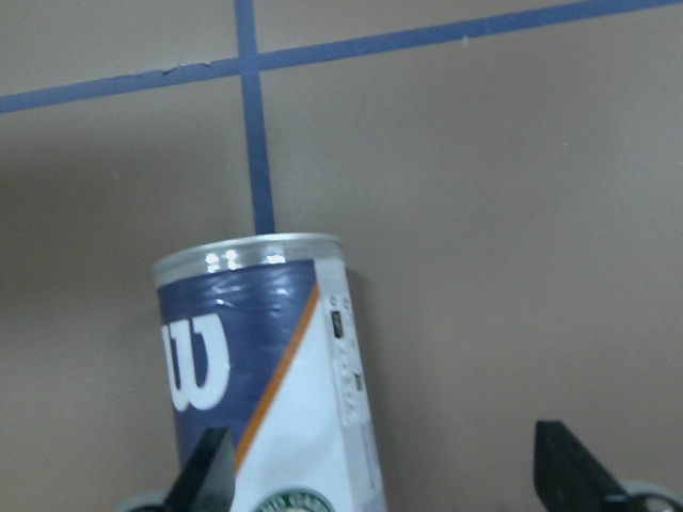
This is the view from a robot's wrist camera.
From where this photo was taken, how far away is the surface at 289,390?
=> It's 7.1 in away.
Estimate the distance from the camera to the surface at 279,93.
=> Maybe 10.8 in.
Camera-to-surface at 521,196 range?
=> The camera is 10.1 in from the surface at 521,196.
How much more distant from the viewpoint is the surface at 576,114 than the surface at 280,485?
=> About 3.4 in.
How far does the camera sit from the surface at 459,296?
=> I'd estimate 9.9 in.
How much distance separates the camera from the surface at 467,404?
=> Roughly 9.6 in from the viewpoint.
How long would a straight line from the surface at 459,296 to the surface at 289,390 be?
=> I'd say 4.3 in.
